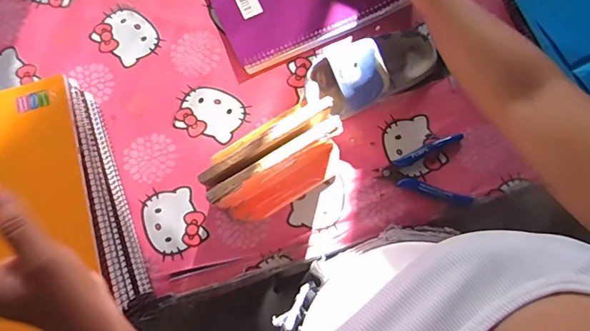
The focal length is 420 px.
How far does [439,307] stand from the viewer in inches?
9.77

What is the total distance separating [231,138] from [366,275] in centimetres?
25.5

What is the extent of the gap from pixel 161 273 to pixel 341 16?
0.41 meters

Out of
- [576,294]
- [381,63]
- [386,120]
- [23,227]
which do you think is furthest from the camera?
[386,120]

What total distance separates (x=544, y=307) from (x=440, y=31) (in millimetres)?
324

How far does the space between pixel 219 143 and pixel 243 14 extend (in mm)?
180

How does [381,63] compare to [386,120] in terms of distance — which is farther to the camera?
[386,120]

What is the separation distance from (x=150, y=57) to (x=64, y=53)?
0.12m

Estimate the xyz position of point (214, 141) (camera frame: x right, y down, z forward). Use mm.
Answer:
(-104, -31, 541)

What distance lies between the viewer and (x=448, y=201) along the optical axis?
0.52 meters

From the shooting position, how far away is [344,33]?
566 millimetres

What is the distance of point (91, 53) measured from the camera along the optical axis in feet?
1.84

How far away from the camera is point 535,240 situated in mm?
266

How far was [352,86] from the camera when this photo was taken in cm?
50.7

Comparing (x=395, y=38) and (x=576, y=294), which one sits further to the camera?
(x=395, y=38)

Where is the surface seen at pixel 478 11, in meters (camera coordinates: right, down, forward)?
(0.191, -0.161, 0.434)

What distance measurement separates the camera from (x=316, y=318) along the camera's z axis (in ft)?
1.30

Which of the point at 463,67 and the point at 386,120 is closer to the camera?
the point at 463,67

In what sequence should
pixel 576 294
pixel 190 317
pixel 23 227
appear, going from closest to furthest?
pixel 576 294 → pixel 23 227 → pixel 190 317

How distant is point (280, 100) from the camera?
0.55m

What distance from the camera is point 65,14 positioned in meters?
0.57

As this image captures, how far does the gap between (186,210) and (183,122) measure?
0.376 feet

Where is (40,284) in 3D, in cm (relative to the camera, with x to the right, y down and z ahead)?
(-15.6, 7.3, 25.6)
